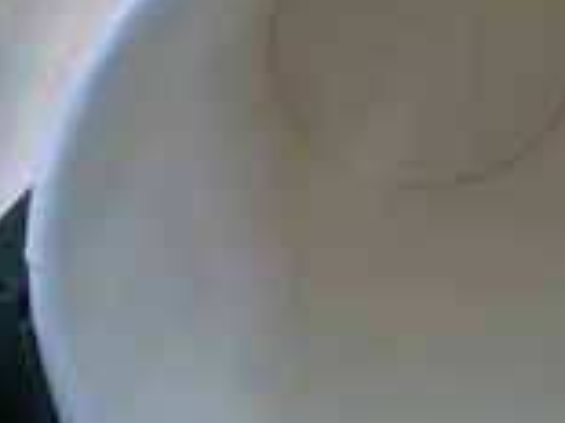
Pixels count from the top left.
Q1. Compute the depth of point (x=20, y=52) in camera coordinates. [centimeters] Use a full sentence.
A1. The range from the camera to point (x=20, y=52) is 22.9 centimeters.

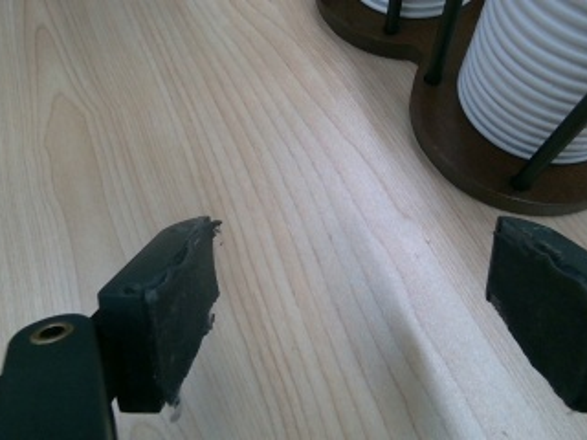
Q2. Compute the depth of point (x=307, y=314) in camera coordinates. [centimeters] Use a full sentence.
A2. The range from the camera to point (x=307, y=314) is 15.8 centimeters.

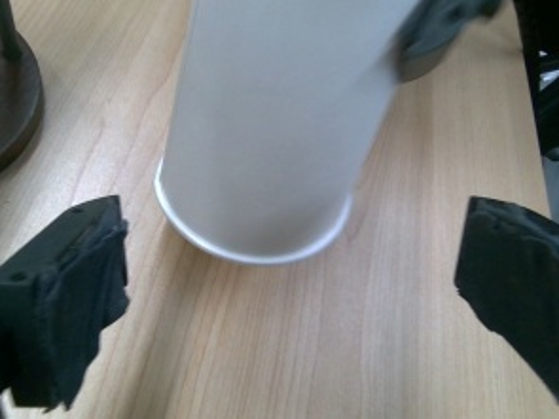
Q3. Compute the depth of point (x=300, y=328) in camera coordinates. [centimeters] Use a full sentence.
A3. The range from the camera to point (x=300, y=328) is 17.4 centimeters.

